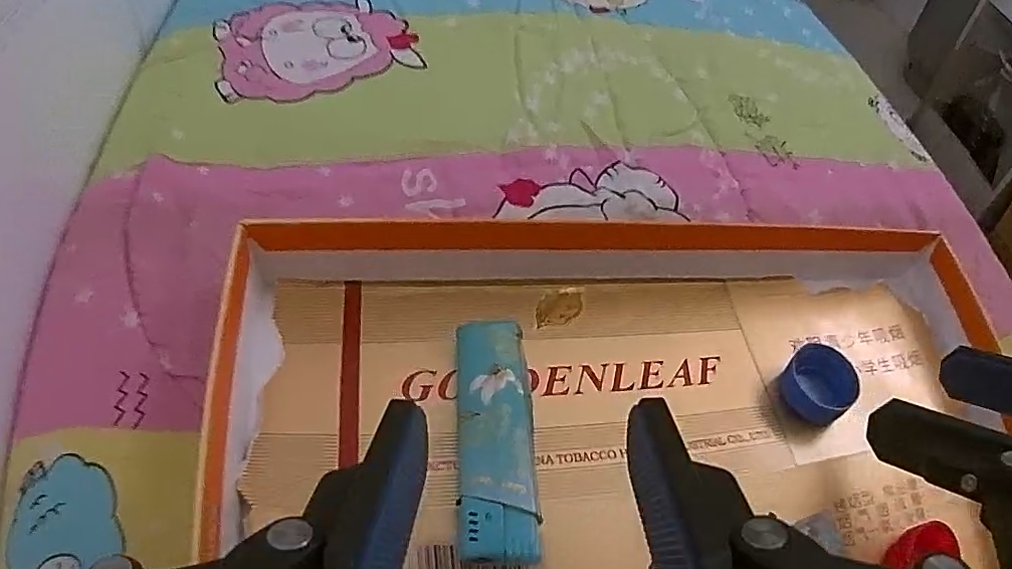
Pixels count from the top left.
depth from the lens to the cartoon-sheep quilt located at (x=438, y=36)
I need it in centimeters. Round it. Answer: 34 centimeters.
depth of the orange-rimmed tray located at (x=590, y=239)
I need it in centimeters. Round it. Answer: 22 centimeters.
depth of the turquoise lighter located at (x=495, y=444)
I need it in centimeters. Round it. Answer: 17 centimeters.
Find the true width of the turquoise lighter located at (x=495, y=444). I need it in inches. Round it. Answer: I'd estimate 1 inch.
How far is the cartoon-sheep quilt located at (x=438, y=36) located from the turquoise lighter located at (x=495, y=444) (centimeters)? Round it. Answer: Best guess: 25 centimeters.
